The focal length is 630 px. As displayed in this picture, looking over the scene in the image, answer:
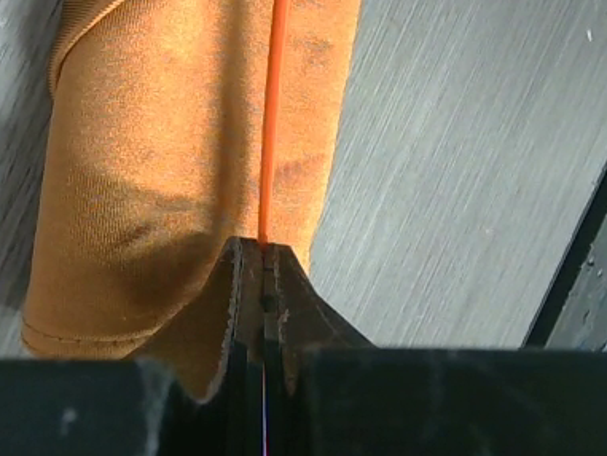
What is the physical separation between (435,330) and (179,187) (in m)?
0.194

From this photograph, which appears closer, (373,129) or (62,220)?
(62,220)

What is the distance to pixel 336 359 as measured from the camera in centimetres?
3.5

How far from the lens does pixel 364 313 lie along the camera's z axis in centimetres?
25.6

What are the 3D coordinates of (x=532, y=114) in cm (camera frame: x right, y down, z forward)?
(10.8, -5.4, 29.7)

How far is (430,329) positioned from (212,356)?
23.5cm

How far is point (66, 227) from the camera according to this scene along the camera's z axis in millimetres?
133

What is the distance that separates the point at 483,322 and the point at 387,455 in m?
0.324

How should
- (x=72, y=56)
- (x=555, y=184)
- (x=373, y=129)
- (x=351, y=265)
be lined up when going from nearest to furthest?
1. (x=72, y=56)
2. (x=373, y=129)
3. (x=351, y=265)
4. (x=555, y=184)

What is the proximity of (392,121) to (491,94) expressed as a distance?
6.6cm

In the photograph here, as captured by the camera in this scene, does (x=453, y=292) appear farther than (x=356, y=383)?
Yes

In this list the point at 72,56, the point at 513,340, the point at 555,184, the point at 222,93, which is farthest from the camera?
the point at 513,340

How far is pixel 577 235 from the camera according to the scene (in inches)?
16.84

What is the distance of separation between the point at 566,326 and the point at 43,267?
386 millimetres

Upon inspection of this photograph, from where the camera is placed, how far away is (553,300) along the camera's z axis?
42.6cm

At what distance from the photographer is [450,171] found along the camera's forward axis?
0.263 metres

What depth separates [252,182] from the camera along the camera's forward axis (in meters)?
0.158

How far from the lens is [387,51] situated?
8.16 inches

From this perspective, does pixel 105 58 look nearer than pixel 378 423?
No

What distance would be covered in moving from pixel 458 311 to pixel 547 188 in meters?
0.085

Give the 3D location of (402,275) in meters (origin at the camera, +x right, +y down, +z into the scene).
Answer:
(0.041, 0.019, 0.266)

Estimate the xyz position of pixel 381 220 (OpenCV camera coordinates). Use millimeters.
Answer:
(30, -3, 241)

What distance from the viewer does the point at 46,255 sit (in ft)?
0.441
